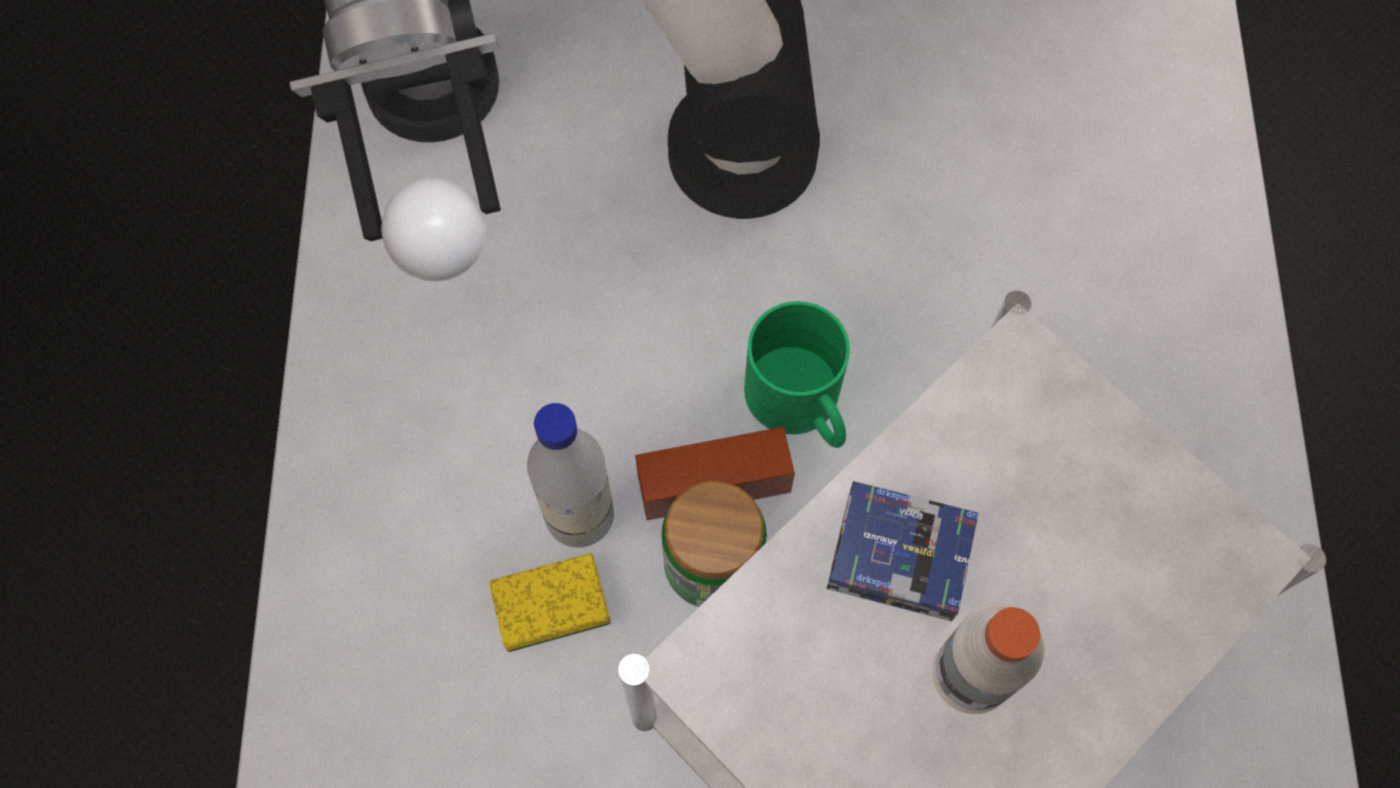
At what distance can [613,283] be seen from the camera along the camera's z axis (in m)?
1.313

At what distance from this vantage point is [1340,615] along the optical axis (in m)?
1.929

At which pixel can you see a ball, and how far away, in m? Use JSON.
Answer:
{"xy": [433, 229], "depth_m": 0.892}

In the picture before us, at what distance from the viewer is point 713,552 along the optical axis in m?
1.109

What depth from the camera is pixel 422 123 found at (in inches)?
52.53

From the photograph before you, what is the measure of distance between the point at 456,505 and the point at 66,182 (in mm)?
1258

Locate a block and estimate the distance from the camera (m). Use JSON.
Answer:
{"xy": [716, 461], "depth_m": 1.193}

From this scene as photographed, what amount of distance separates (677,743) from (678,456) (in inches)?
9.18

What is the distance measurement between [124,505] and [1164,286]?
4.639 ft

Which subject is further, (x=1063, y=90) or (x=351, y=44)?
(x=1063, y=90)

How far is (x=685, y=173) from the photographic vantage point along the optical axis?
131.5 cm

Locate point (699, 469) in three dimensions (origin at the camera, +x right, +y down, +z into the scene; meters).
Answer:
(0.000, 0.063, 1.191)

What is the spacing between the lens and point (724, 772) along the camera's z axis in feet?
3.755

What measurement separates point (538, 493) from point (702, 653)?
0.213 m

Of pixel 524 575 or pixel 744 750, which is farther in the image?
pixel 524 575

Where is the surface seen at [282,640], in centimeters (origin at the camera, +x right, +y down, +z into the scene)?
(-34.8, 20.6, 119.4)

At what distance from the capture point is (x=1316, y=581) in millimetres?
1215

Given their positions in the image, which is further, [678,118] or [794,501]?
[678,118]

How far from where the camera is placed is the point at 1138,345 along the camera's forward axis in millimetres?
1292
